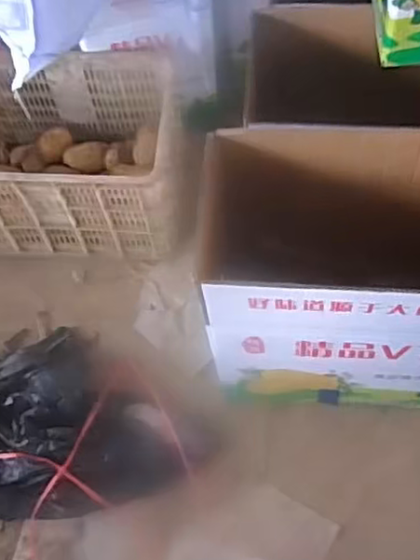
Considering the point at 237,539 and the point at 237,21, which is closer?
the point at 237,539

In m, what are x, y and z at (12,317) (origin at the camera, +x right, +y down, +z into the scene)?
(-0.446, 0.085, 1.443)

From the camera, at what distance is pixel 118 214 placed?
1371 millimetres

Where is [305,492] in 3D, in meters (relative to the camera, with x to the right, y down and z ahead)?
(0.182, 0.404, 1.194)

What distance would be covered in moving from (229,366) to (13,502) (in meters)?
0.491

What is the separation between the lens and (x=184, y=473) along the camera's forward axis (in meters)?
1.227

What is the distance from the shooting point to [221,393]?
127.6cm

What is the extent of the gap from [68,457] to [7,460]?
116 mm

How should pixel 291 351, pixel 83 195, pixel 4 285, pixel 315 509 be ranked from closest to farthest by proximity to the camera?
pixel 291 351 < pixel 315 509 < pixel 83 195 < pixel 4 285

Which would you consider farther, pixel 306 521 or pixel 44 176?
pixel 44 176

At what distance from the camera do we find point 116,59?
4.748 ft

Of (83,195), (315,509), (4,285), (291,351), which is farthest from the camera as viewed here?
(4,285)

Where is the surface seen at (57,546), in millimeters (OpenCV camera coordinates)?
(-288, 503, 1184)

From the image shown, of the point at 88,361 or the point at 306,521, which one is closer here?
the point at 306,521

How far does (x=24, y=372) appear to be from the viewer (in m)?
1.319

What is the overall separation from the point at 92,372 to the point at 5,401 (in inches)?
7.19

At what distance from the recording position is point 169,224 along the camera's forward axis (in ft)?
4.634

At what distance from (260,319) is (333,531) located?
0.472 metres

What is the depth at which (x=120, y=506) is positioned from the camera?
120.9 centimetres

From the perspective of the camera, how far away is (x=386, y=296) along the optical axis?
35.72 inches

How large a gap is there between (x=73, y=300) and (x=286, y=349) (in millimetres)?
588

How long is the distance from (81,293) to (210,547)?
0.630 meters

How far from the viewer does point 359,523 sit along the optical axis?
1167 mm
